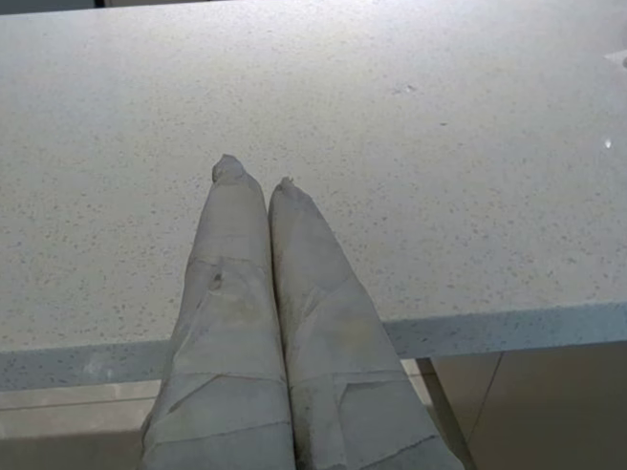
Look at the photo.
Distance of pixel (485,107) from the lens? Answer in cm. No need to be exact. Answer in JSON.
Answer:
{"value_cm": 60}
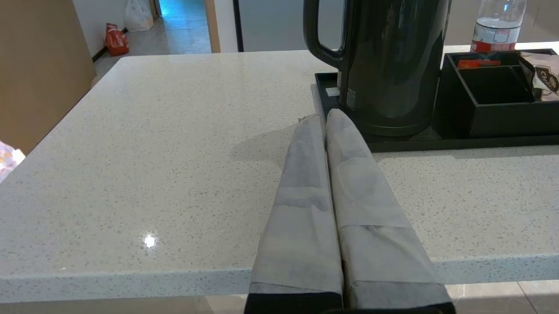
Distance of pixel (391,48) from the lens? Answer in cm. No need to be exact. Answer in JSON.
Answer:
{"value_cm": 48}
